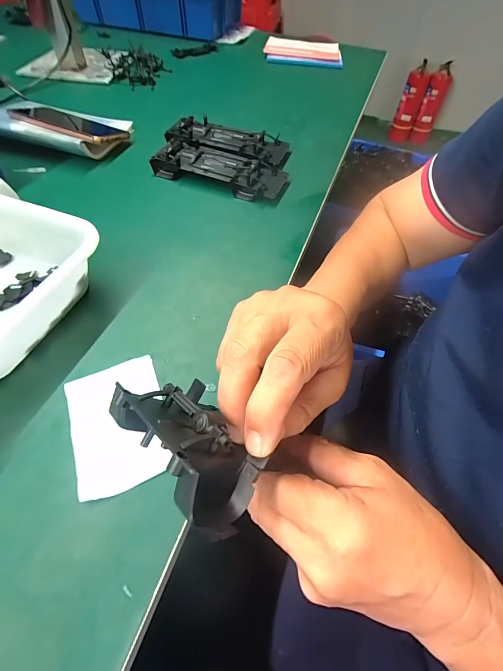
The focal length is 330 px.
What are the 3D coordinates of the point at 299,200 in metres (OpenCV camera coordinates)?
(0.069, -0.194, 0.444)

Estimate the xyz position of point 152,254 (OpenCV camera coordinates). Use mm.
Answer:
(-118, -100, 389)

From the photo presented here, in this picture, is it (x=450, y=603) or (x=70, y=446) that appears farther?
(x=70, y=446)

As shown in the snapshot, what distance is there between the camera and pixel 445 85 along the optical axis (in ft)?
6.184

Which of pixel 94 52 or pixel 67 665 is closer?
pixel 67 665

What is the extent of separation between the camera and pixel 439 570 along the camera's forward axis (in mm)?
156

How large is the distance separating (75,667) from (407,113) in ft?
8.840

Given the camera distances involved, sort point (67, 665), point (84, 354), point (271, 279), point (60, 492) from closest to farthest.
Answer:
point (67, 665) < point (60, 492) < point (84, 354) < point (271, 279)

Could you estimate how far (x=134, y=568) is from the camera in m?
0.229

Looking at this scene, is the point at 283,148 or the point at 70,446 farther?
the point at 283,148

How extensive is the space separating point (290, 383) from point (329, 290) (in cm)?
13.1

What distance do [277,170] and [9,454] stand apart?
0.450m

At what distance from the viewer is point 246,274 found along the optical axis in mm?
369

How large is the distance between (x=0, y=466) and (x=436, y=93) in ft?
8.808

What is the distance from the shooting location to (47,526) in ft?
0.791

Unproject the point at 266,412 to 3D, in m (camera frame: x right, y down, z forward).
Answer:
(0.007, 0.033, 0.149)

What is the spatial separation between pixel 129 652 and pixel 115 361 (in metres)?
0.190

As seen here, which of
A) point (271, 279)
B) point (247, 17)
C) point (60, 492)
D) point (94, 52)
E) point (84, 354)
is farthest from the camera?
point (247, 17)

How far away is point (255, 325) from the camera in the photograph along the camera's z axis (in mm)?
165

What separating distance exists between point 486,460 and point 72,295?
1.203 ft

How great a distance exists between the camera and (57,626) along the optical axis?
0.216 meters

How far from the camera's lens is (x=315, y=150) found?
53.5cm

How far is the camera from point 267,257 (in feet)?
1.258
